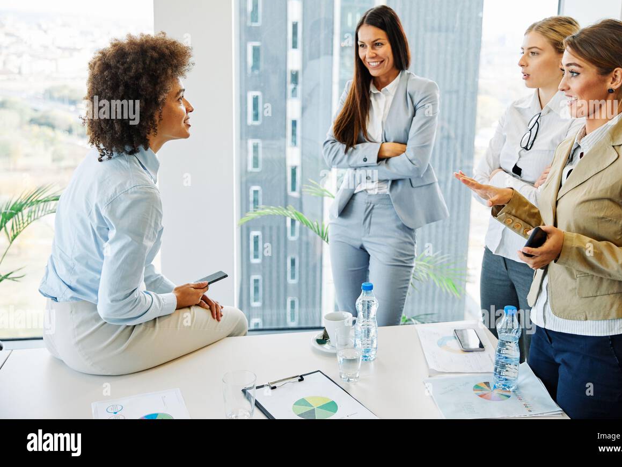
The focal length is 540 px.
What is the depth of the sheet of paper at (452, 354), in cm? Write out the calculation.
Endpoints: (421, 347), (495, 346)
True size ≈ 23.5 cm
Apparent size = √((495 − 421)² + (347 − 346)²) = 74 px
Depth = focal length × true size / apparent size = 540 × 23.5 / 74 = 171.5 cm
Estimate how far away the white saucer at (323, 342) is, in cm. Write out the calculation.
Endpoints: (319, 332), (333, 355)
True size ≈ 8.6 cm
Apparent size = √((333 − 319)² + (355 − 332)²) = 27 px
Depth = focal length × true size / apparent size = 540 × 8.6 / 27 = 172.0 cm
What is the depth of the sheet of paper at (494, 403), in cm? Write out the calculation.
Endpoints: (425, 382), (563, 413)
True size ≈ 38.2 cm
Apparent size = √((563 − 425)² + (413 − 382)²) = 141 px
Depth = focal length × true size / apparent size = 540 × 38.2 / 141 = 146.3 cm
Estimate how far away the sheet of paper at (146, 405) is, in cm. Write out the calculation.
Endpoints: (91, 404), (185, 404)
True size ≈ 24.3 cm
Apparent size = 185 − 91 = 94 px
Depth = focal length × true size / apparent size = 540 × 24.3 / 94 = 139.6 cm
